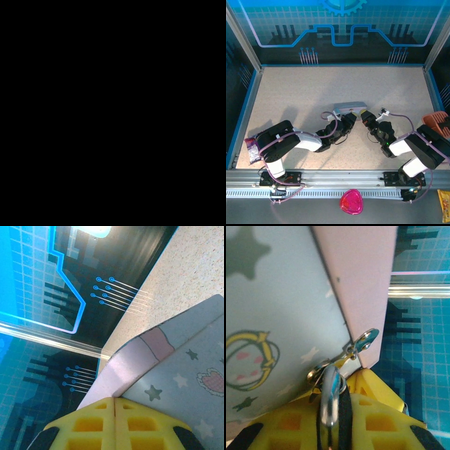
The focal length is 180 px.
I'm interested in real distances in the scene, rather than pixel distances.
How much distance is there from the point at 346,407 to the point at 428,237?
0.645 m

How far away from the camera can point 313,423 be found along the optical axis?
0.211ft

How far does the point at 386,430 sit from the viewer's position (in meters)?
0.068

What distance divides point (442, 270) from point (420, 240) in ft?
0.500

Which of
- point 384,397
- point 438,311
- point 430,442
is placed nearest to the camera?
point 430,442

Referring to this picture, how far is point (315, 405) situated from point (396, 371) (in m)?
0.610

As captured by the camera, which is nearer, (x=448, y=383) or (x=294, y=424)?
(x=294, y=424)

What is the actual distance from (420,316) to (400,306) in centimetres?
8.4

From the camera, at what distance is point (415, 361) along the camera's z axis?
0.646 metres

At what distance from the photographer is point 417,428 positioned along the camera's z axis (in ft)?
0.204

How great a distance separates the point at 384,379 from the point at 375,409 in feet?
1.947

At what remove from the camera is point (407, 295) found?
2.422ft

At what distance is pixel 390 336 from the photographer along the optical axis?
2.291 feet

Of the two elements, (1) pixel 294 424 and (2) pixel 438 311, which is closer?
(1) pixel 294 424

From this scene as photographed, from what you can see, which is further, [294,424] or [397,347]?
[397,347]

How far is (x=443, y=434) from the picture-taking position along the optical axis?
546 mm

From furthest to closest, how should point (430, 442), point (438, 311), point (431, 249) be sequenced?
point (438, 311), point (431, 249), point (430, 442)

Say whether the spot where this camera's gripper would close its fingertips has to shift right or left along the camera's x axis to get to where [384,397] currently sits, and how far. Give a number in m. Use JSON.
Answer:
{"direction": "right", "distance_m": 0.031}

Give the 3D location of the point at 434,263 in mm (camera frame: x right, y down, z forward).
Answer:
(327, -252, 625)

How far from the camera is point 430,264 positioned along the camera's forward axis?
0.630 metres

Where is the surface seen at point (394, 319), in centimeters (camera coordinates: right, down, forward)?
(22.1, -7.2, 72.2)

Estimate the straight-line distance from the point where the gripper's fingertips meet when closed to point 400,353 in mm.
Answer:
615

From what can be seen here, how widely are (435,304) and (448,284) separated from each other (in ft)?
0.272

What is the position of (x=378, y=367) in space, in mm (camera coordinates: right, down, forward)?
(144, 104, 659)

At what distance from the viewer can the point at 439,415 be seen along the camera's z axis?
0.568 m

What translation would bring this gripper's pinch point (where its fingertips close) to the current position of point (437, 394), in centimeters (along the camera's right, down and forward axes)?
(31.8, 14.7, 49.8)

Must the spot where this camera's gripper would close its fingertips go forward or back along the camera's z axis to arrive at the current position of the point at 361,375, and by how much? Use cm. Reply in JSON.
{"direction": "forward", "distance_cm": 3.2}
